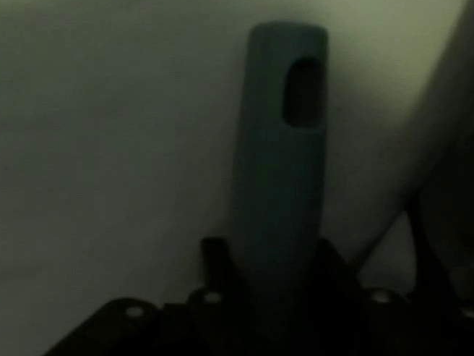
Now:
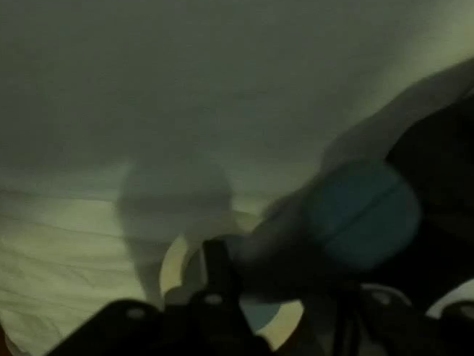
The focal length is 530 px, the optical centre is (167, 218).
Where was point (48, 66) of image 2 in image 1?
out of view
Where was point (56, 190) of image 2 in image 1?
out of view
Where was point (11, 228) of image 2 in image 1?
out of view
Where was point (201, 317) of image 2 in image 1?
on the gripper
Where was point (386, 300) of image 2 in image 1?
on the gripper
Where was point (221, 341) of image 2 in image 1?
on the gripper
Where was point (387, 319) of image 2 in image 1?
on the gripper
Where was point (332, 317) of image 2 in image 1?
on the gripper
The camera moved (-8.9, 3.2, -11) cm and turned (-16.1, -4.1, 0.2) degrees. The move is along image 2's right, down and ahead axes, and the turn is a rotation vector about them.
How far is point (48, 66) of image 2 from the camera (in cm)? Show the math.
Same point in image 1: out of view, so can't triangulate
Depth by eye: about 26.8 cm
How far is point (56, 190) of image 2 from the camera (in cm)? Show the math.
Same point in image 1: out of view, so can't triangulate
Depth by eye: about 30.0 cm
